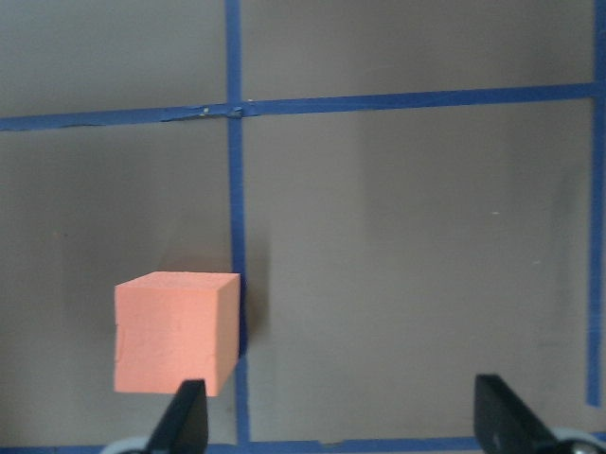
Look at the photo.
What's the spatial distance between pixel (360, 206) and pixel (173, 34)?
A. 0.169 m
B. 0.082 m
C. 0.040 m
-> A. 0.169 m
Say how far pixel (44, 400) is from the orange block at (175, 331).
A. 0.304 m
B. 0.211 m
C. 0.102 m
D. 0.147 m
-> D. 0.147 m
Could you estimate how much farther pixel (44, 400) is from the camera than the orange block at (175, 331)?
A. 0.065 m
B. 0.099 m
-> A. 0.065 m
